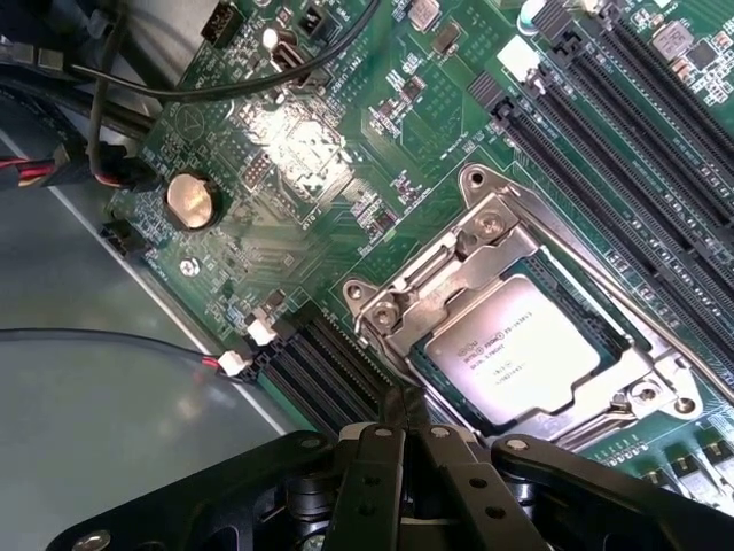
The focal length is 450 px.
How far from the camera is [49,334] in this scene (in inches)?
5.62

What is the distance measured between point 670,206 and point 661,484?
0.091 meters

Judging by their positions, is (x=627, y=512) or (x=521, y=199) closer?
(x=627, y=512)

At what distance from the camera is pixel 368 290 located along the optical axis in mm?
160

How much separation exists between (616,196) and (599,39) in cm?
4.1

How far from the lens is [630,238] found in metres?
0.124

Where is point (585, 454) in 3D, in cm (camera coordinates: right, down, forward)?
(7.5, 5.9, 15.3)

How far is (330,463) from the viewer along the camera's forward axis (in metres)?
0.102

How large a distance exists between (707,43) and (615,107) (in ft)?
0.079

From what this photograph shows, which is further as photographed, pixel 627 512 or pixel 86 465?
pixel 86 465

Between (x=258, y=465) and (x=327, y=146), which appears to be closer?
(x=258, y=465)

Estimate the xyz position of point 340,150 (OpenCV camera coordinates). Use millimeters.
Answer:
(-9, -43, 148)

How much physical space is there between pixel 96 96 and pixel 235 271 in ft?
0.240

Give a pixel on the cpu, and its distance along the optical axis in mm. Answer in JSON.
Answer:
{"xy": [518, 348], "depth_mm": 141}

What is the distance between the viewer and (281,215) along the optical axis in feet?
0.532

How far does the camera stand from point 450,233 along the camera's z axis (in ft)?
0.459

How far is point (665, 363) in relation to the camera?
5.25 inches

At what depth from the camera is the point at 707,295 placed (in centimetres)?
12.5
